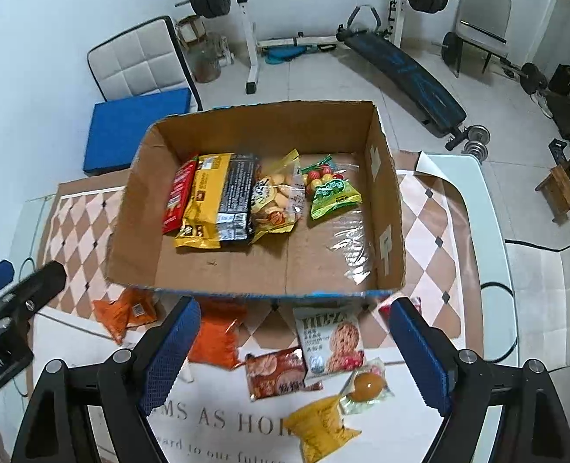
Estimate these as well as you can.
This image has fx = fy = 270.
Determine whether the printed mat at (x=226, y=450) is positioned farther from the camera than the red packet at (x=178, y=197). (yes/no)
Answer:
no
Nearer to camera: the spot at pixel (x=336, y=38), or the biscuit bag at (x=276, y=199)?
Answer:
The nearer one is the biscuit bag at (x=276, y=199).
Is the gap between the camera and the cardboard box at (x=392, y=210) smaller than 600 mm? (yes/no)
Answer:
yes
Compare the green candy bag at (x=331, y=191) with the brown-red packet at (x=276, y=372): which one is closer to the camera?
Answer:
The brown-red packet.
